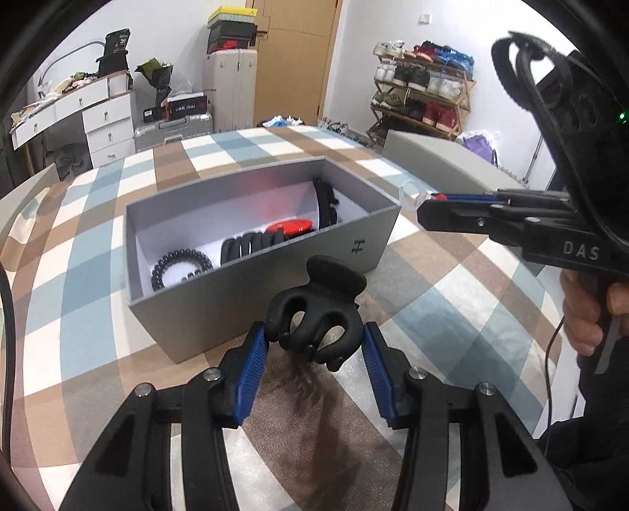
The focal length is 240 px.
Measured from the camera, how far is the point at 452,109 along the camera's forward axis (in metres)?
0.99

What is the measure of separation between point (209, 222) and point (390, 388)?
18.0 cm

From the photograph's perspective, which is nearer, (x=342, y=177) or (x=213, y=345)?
(x=213, y=345)

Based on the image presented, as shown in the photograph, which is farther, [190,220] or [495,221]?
[190,220]

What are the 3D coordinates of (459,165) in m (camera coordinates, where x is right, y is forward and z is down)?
(0.273, 0.367, -0.195)

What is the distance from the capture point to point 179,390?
6.6 cm

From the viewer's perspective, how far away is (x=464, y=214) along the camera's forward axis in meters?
0.11

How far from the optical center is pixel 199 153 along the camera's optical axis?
351 millimetres

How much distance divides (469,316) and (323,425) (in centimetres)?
15.7

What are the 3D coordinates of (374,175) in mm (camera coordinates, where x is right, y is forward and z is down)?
(95, 359, -149)

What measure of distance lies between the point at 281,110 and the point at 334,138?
6.045ft

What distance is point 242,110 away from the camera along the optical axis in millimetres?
1283

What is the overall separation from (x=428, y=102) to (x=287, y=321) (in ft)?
5.37

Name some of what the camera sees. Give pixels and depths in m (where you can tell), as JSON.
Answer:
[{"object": "black spiral hair tie", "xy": [181, 267]}, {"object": "black ribbed clip", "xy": [251, 246]}, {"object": "red disc", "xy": [289, 227]}, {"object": "grey open box", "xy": [274, 282], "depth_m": 0.133}, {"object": "black band", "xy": [327, 204]}]

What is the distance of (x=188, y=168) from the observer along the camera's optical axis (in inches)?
12.16

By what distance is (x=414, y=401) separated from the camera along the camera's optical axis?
66 millimetres

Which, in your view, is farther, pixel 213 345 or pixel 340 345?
pixel 213 345

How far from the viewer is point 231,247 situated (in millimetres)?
138
